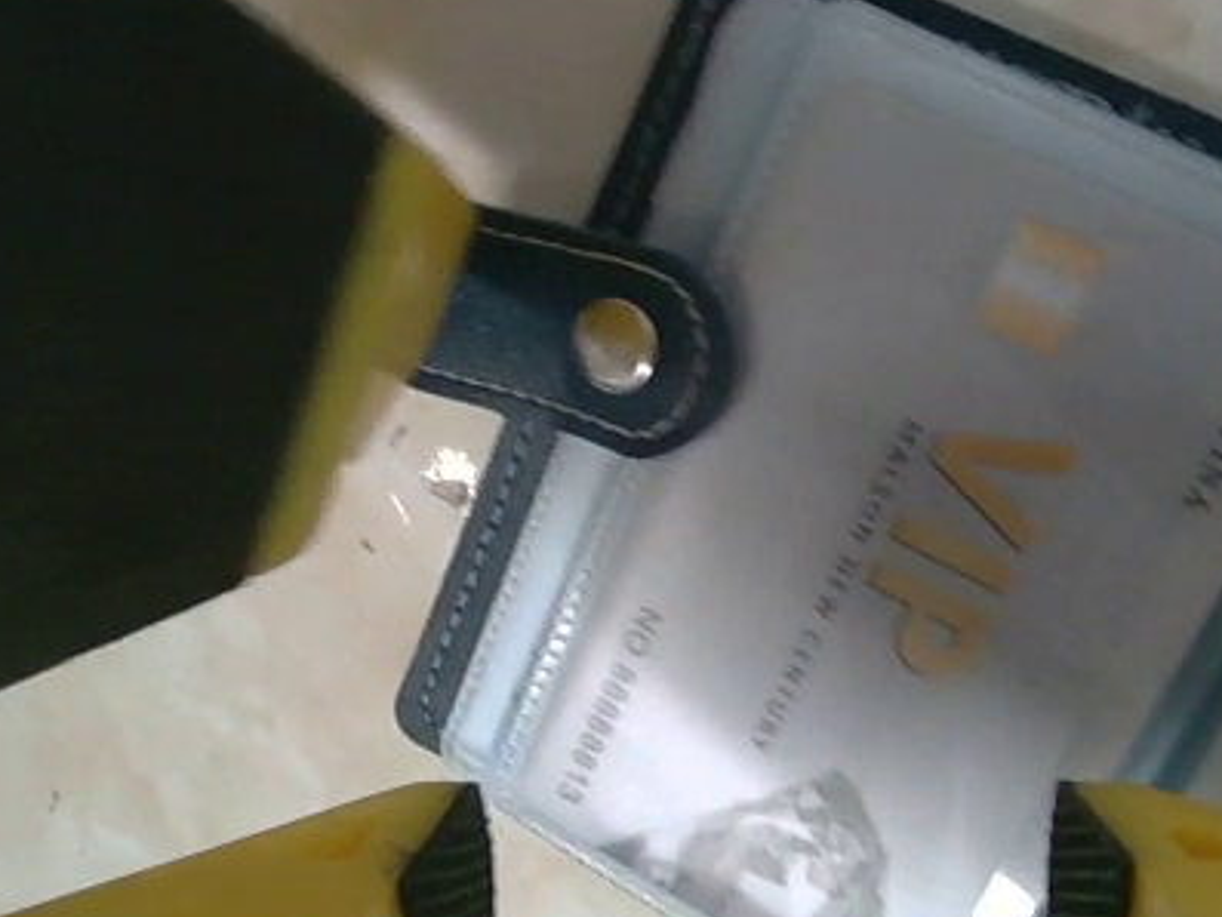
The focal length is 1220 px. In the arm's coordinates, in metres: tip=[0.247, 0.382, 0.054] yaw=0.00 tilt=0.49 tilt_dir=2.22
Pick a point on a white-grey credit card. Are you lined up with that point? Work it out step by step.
White-grey credit card: pixel (1011, 469)
Spot straight below the gripper: (882, 688)
Error right in the image ≈ 0.014 m
Error up in the image ≈ 0.025 m
Image right, in the arm's axes = (cos(yaw), sin(yaw)) = (cos(0.00), sin(0.00)) = (1.000, 0.000)
Image up, in the arm's axes = (-sin(yaw), cos(yaw)) = (0.000, 1.000)
Move = error right × image right + error up × image up = 0.014 × (1.000, 0.000) + 0.025 × (0.000, 1.000) = (0.014, 0.025) m
Goal = tip + move = (0.247, 0.382) + (0.014, 0.025) = (0.261, 0.407) m
Length of the move = √(0.014² + 0.025²) = 0.029 m
Lined up (within 0.02 m)? 0.029 ≥ 0.02, so no
